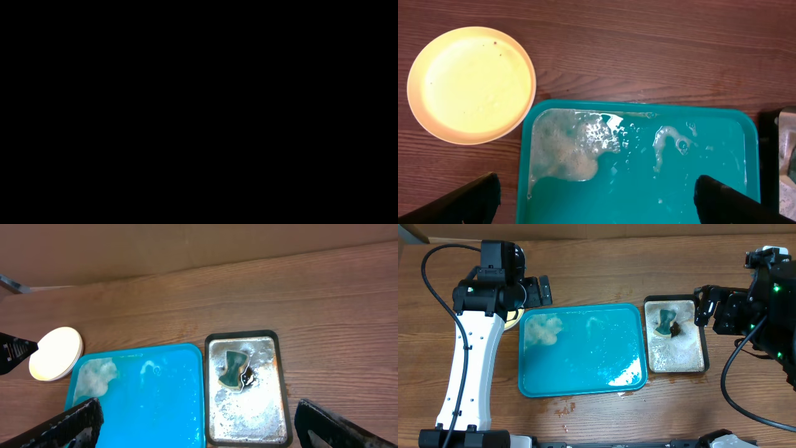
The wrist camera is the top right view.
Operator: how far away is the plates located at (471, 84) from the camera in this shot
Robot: ~0.33 meters
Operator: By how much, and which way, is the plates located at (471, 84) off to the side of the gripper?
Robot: left: 0.21 meters
